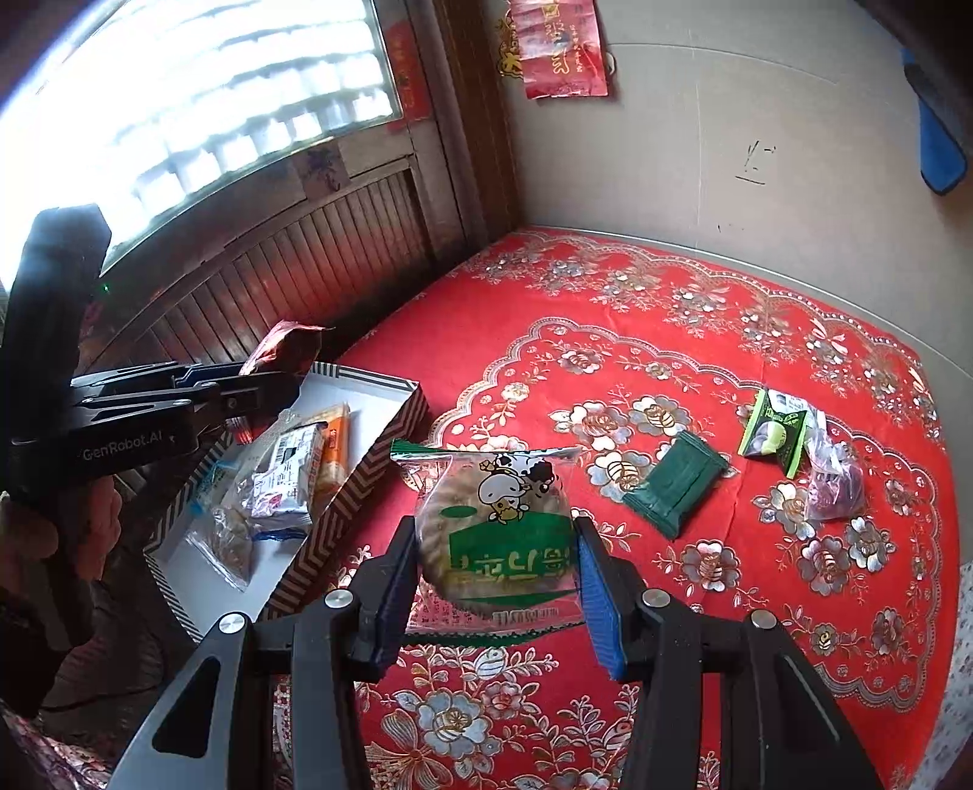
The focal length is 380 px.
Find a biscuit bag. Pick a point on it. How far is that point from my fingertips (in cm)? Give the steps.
Where the fingertips would meet: pixel (492, 531), depth ≈ 12.9 cm
Biscuit bag: pixel (494, 530), depth ≈ 10.3 cm
Ahead = object depth − fingertip depth = 10.3 − 12.9 = -2.6 cm
Right of the fingertips ≈ 0.0 cm
Down from the fingertips ≈ -0.8 cm
Distance = √(ahead² + right² + down²) = √((-2.6)² + 0.0² + (-0.8)²) = 2.7 cm
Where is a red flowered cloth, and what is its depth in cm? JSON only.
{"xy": [559, 338], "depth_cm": 43.8}
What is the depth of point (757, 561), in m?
0.226
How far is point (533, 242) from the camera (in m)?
0.657
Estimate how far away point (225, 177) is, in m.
0.296
